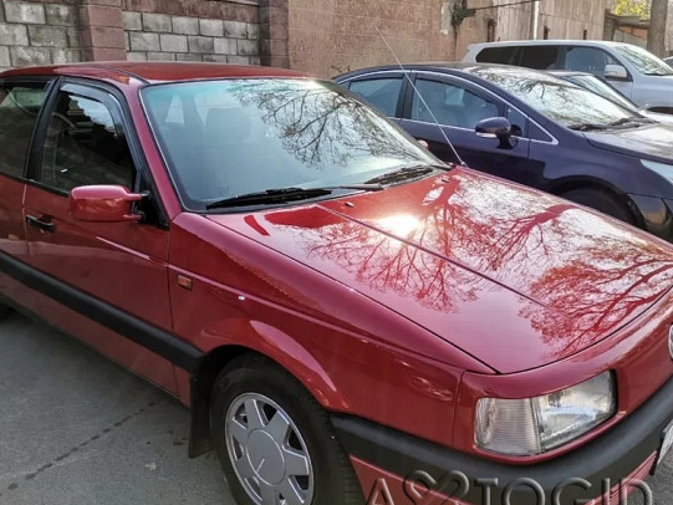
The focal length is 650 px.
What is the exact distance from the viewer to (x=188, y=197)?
8.30 ft

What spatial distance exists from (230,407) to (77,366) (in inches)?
67.5

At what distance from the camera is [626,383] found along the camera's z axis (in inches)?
76.7

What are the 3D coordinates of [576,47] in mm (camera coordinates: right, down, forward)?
(3595, -3063, 9878)

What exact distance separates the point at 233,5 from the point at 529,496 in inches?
352

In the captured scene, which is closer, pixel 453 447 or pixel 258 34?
pixel 453 447

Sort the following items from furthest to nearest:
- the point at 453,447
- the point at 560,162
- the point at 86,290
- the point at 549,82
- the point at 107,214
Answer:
1. the point at 549,82
2. the point at 560,162
3. the point at 86,290
4. the point at 107,214
5. the point at 453,447

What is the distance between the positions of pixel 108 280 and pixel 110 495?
88cm

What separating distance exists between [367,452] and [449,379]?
0.36 m

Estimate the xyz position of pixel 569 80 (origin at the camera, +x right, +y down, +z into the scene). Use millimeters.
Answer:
(2350, -1740, 6660)

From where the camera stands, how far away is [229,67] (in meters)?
3.42

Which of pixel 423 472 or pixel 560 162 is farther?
pixel 560 162

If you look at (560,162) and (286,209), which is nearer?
(286,209)

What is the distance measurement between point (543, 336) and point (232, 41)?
337 inches

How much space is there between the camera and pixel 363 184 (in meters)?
2.88

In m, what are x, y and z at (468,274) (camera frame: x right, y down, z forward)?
(0.43, 0.07, 2.16)

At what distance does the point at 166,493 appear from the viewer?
2.63 meters

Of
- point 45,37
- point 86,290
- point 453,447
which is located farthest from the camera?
point 45,37

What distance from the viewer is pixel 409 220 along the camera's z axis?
8.34ft

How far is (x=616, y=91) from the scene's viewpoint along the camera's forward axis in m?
7.24

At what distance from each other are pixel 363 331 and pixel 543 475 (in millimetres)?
619

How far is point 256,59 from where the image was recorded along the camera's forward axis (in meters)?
10.0

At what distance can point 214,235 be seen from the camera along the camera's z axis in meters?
2.33
